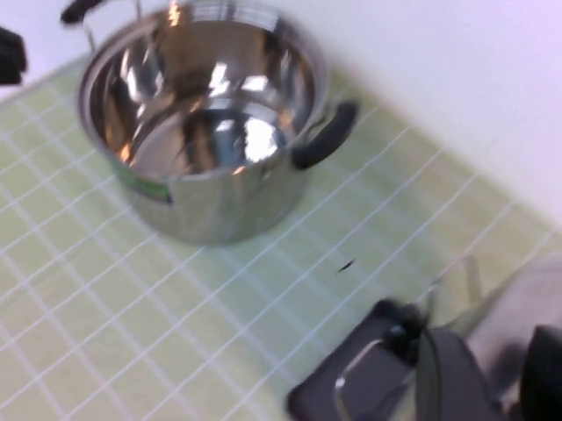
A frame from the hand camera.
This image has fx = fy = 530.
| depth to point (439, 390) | 87 millimetres. |
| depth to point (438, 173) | 600 millimetres. |
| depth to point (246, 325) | 505 millimetres. |
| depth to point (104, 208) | 583 millimetres. |
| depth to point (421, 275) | 531 millimetres. |
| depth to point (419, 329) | 494 millimetres. |
